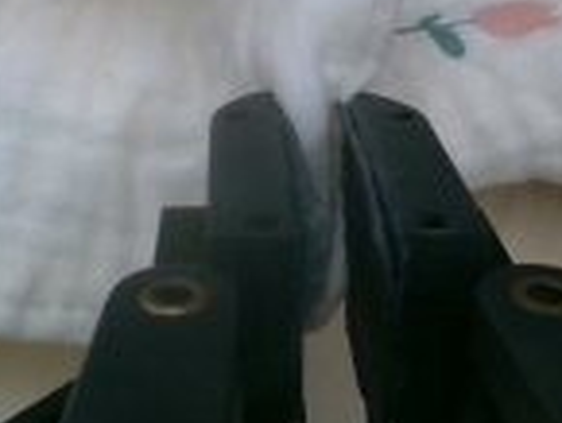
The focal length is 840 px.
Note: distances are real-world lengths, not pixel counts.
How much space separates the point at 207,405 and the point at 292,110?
0.062 meters

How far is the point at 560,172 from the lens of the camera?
132 millimetres

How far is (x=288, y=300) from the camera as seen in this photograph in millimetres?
80

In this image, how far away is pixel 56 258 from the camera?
11.1 centimetres

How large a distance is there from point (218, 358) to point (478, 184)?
7.9cm

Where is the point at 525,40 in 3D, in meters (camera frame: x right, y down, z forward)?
(0.039, -0.028, 0.136)

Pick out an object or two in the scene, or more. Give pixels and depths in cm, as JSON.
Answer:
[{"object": "cloth", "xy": [36, 87], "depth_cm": 13.0}]

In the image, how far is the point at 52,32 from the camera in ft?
0.458

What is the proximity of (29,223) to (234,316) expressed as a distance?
0.172 feet

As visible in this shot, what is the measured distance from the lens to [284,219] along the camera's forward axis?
0.081 m

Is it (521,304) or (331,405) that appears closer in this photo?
(521,304)

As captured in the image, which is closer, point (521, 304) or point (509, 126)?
point (521, 304)

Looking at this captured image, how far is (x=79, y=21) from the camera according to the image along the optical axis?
0.142m

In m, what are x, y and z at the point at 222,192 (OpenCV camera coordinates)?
(-0.006, -0.002, 0.085)

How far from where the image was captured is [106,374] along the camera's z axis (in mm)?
63

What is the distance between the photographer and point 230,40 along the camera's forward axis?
13.4 centimetres

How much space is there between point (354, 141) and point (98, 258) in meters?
0.040

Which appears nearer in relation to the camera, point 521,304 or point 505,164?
point 521,304
